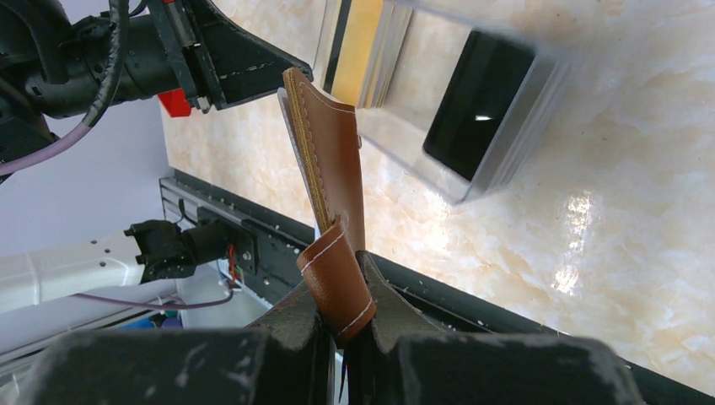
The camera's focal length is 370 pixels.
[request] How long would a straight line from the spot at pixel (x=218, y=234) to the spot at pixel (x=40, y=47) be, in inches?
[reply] 15.5 in.
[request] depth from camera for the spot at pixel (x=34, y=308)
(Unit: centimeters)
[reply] 72.5 cm.
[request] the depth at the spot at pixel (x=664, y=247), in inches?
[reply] 8.4 in.
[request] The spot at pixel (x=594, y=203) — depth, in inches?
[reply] 9.2 in.
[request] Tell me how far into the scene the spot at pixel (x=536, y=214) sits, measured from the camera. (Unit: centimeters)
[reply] 26.0 cm.
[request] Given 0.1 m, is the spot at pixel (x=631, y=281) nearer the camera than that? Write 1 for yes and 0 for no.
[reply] 0
